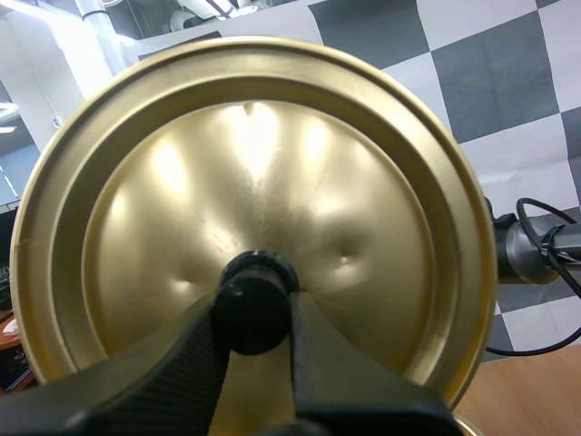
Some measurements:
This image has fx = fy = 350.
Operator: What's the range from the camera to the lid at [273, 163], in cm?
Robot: It's 14.6cm away.
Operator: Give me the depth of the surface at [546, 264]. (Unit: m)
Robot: I'd say 0.296m.
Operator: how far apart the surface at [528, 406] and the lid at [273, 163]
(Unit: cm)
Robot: Roughly 61.5cm in a straight line.
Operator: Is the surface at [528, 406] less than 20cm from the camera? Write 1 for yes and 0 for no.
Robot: 0
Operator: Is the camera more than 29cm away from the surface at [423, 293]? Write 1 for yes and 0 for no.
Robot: 0
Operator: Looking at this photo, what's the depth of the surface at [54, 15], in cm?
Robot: The camera is 316.6cm from the surface at [54, 15].
